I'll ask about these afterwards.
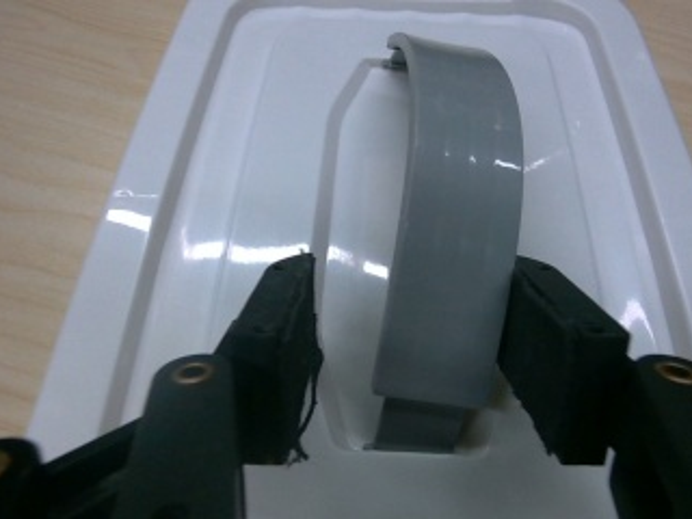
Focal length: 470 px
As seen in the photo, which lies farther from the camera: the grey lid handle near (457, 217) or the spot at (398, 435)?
the spot at (398, 435)
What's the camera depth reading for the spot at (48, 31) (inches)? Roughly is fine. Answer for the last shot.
about 7 inches
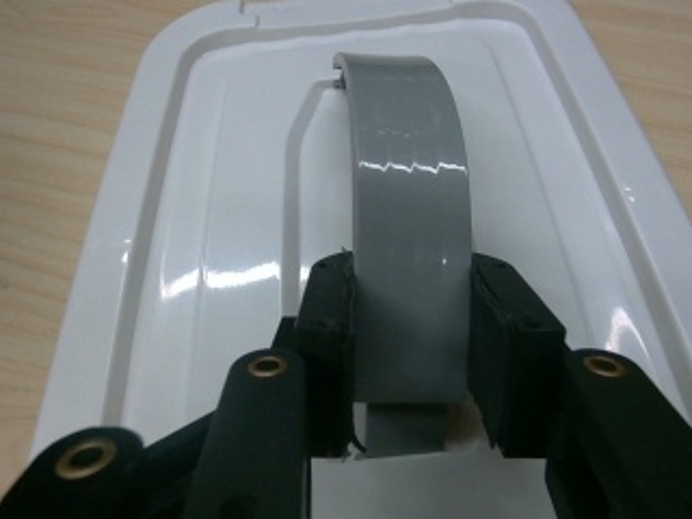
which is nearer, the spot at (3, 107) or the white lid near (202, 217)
the white lid near (202, 217)
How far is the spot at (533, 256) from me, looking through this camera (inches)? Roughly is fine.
about 6 inches
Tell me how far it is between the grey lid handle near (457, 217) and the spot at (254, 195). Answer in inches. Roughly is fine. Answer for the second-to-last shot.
about 3 inches
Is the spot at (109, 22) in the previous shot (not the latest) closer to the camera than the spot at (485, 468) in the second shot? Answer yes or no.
no
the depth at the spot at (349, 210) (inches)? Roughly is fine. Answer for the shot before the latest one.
about 6 inches
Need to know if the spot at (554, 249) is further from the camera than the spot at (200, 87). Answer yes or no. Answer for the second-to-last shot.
no
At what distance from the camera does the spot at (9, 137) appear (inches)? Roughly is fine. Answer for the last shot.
about 8 inches
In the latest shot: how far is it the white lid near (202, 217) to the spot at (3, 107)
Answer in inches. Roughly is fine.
about 4 inches
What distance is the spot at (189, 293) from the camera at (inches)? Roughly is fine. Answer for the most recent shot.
about 6 inches
